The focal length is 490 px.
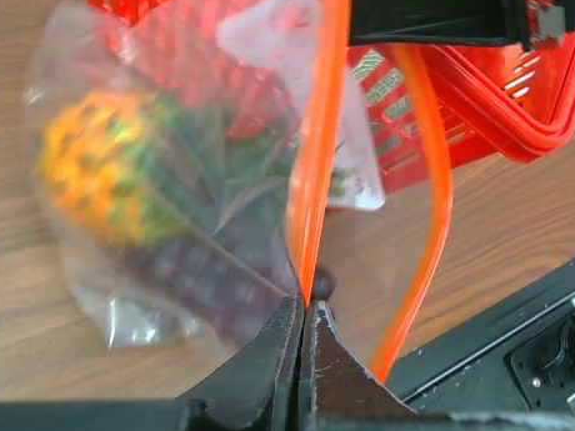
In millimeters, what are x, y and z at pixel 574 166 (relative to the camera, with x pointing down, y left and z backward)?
(-64, -372, -599)

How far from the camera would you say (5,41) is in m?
0.400

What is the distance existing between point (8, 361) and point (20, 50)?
0.236 m

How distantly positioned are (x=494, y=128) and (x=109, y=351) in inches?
11.57

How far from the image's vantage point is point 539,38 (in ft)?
0.452

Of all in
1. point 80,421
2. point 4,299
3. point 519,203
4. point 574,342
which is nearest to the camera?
point 80,421

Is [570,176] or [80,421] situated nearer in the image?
[80,421]

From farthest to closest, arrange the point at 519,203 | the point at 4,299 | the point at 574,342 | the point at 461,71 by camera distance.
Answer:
the point at 519,203
the point at 574,342
the point at 4,299
the point at 461,71

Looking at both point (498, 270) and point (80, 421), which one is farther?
point (498, 270)

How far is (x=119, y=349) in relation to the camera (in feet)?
1.171

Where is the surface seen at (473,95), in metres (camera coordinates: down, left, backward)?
(-0.057, -0.088, -0.224)

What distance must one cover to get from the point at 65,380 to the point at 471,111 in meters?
0.309

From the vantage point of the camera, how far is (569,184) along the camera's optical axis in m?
0.586

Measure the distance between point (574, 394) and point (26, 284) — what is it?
515 millimetres

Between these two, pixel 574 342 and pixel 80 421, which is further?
pixel 574 342

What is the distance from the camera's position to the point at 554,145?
0.759 ft

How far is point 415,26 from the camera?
0.587 ft

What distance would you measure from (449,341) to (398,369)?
0.066 m

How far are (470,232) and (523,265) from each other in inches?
3.02

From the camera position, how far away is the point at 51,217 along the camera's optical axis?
0.353 metres

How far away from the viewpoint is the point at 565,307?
51.8cm

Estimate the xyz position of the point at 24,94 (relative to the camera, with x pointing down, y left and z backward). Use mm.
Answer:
(-92, 199, -390)

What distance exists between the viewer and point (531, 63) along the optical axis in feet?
0.972
